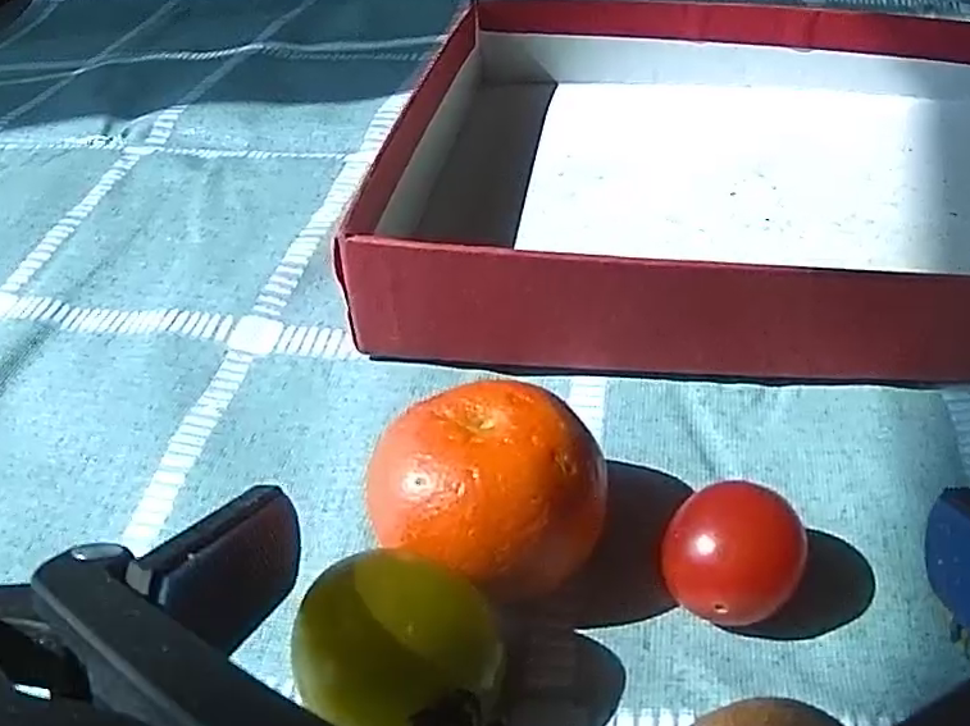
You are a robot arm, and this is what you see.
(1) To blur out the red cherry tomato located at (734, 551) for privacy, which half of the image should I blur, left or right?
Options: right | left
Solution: right
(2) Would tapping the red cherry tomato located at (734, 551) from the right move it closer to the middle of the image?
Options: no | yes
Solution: yes
